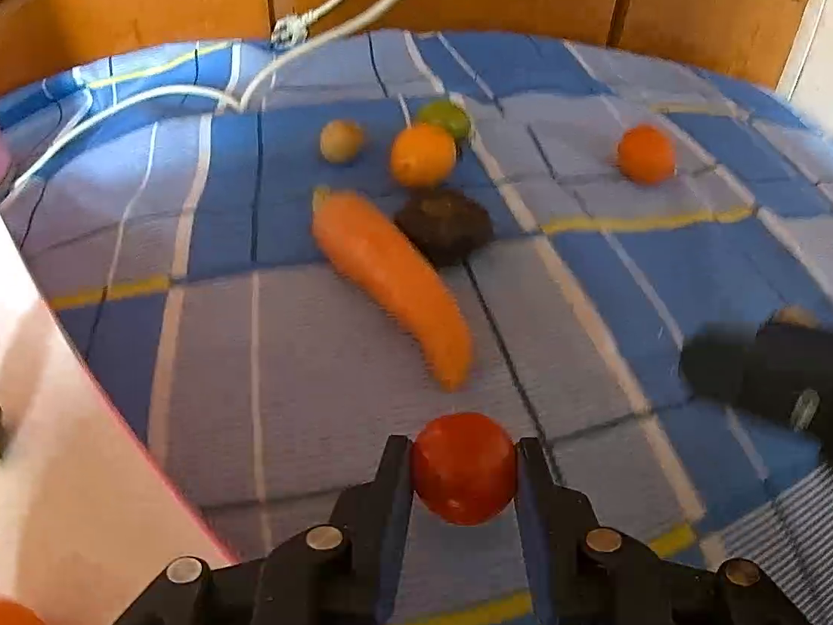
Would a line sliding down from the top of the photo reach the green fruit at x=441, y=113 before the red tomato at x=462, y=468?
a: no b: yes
b
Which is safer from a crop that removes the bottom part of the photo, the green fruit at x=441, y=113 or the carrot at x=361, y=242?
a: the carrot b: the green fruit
b
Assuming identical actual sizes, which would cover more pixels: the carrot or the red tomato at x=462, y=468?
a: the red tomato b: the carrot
a
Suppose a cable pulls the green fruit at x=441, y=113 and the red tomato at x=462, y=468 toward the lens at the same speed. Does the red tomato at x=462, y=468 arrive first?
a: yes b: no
a
